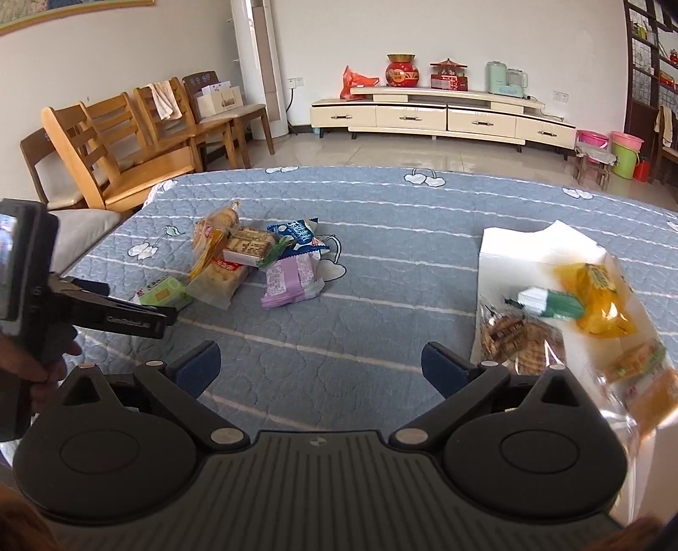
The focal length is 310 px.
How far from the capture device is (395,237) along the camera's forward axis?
35.1 cm

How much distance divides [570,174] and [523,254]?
6.747 ft

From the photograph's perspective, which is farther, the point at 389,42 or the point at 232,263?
the point at 389,42

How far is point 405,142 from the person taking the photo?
2.218m

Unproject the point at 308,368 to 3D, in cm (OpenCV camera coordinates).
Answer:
(-0.7, 7.4, 22.7)

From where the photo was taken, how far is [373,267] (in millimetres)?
314

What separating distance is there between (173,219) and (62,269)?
40.5cm

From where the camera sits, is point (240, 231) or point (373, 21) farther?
point (373, 21)

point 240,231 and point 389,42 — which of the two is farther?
point 389,42

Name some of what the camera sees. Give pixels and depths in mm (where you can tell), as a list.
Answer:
- yellow packet (602,301)
- green packet (165,293): 289 mm
- white box (509,254): 293 mm
- cream TV cabinet (441,115): 1993 mm

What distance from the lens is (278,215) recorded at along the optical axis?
42.8 centimetres

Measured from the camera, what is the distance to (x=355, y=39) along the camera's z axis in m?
2.061

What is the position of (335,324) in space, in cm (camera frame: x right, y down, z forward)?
(1.4, 4.6, 25.8)

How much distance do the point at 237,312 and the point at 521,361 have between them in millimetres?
233

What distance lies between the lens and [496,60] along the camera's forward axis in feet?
5.739

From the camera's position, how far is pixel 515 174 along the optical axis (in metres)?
1.620

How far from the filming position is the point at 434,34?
1.819 m

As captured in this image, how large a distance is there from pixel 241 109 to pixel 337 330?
2106 mm
